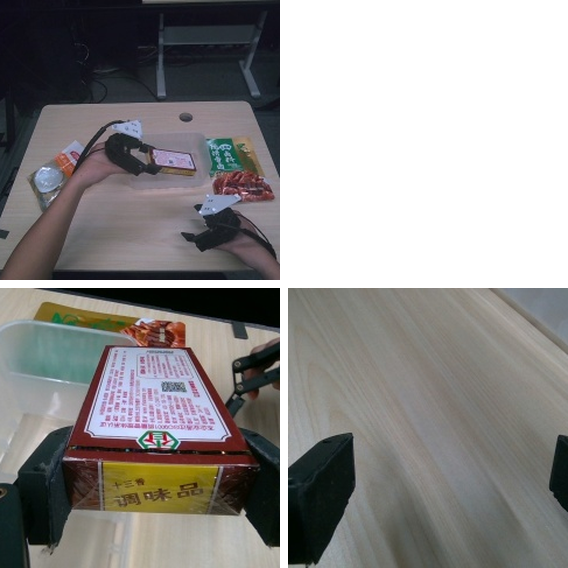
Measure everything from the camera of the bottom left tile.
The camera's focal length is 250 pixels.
Q1. What's the straight distance from the surface at (218, 415) over to the surface at (95, 407)? A rough figure will do.
A1. Straight-line distance, the surface at (218, 415) to the surface at (95, 407): 5 centimeters.

Q2. Is it the case that the surface at (199, 329) is closer to the camera than the surface at (150, 556)?
A2. No

Q3. what is distance of the surface at (218, 415) to the camera
A rough figure will do.
A3. The depth at the surface at (218, 415) is 9 centimeters.

Q4. Range to the surface at (51, 446)? A rough figure will do.
A4. The surface at (51, 446) is at a depth of 8 centimeters.

Q5. Guess how far the surface at (107, 525) is from the lens. A rough figure will do.
A5. The depth at the surface at (107, 525) is 22 centimeters.

